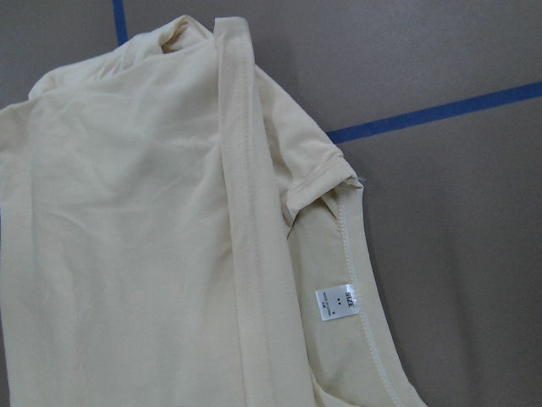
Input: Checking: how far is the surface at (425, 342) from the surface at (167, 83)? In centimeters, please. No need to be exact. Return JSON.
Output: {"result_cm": 26}
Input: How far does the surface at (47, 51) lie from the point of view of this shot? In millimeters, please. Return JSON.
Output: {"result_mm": 350}
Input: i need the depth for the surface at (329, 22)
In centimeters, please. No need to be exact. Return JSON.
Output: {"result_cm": 30}
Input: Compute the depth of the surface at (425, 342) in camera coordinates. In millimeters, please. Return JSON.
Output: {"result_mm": 254}
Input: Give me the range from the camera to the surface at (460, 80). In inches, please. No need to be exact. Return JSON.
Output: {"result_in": 11}
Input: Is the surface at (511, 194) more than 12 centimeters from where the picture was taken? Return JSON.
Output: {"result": true}
